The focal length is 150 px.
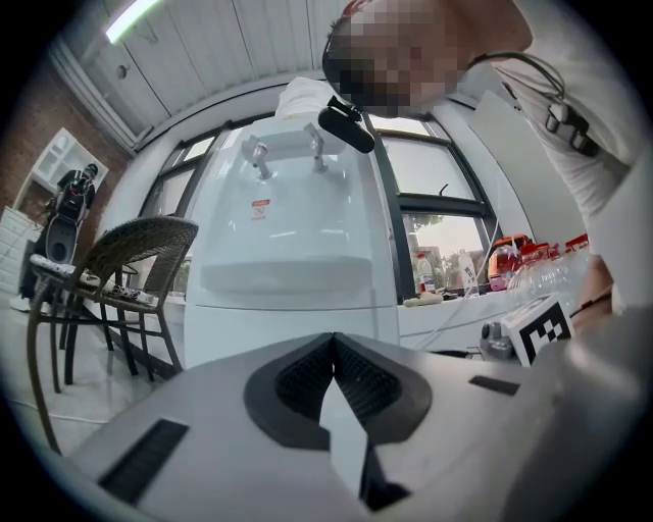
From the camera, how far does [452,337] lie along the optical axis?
0.436 meters

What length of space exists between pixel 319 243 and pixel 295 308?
0.099 metres

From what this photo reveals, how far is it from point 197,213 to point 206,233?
4.177 ft

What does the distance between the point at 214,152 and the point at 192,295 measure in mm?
1887

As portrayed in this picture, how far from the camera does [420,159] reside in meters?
1.074

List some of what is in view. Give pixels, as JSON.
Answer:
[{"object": "water dispenser", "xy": [287, 229]}]

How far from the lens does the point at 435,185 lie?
998 millimetres

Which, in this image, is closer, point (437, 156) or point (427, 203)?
point (427, 203)

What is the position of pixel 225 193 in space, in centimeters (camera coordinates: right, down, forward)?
(-19.0, -12.4, 24.4)

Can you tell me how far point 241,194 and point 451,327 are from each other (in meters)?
0.750

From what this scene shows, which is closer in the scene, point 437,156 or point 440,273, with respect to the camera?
point 440,273

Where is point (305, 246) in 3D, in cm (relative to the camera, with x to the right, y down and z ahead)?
(-3.2, -2.0, 22.4)

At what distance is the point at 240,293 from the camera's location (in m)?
0.178

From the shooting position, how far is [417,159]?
3.520 feet

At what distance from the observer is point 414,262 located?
794mm

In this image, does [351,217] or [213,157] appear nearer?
[351,217]

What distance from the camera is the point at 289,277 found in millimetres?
167

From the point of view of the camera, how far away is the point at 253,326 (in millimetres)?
177
